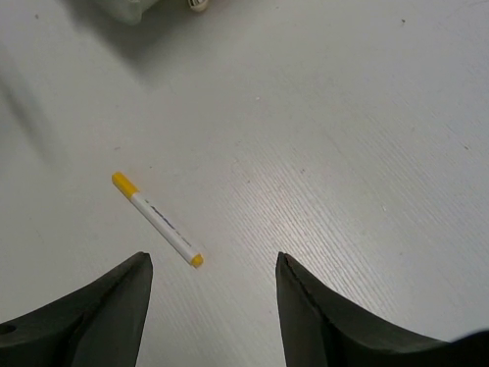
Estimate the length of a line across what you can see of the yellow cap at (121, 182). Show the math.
Physical size ≈ 2.8 cm
Edges: (113, 174), (133, 194)
Size in pixels = √((133 − 113)² + (194 − 174)²) = 28 px
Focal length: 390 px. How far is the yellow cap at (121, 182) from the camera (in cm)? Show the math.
Distance from the camera = focal length × physical size / size in pixels = 390 × 2.8 / 28 = 39.0 cm
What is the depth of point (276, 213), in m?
0.363
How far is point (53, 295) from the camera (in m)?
0.357
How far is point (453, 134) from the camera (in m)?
0.371
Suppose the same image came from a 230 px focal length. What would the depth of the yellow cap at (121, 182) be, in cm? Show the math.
Distance from the camera = focal length × physical size / size in pixels = 230 × 2.8 / 28 = 23.0 cm
